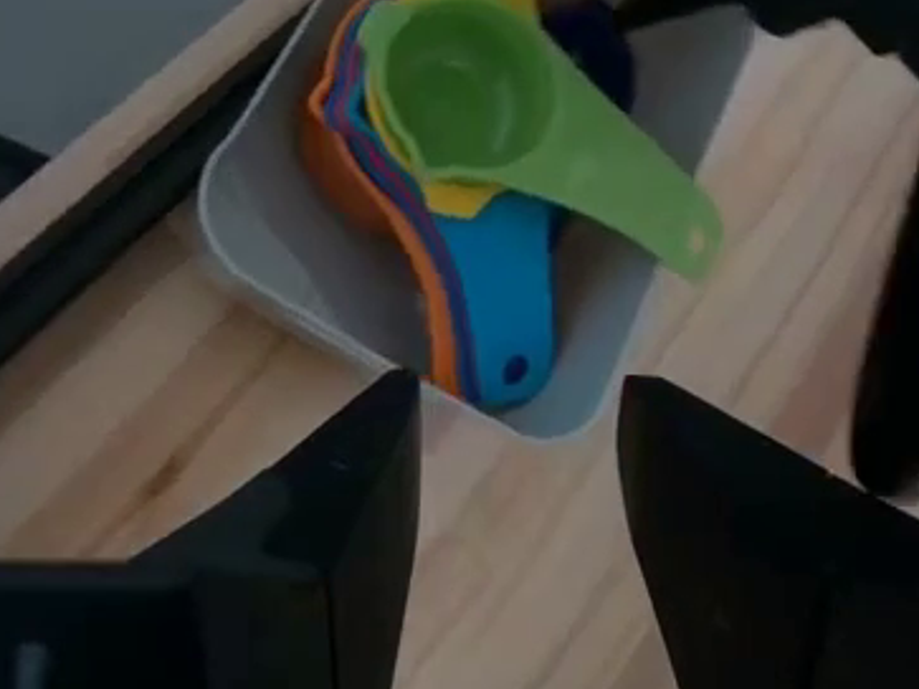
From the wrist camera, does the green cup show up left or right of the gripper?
right
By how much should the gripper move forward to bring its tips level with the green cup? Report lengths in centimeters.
14.8
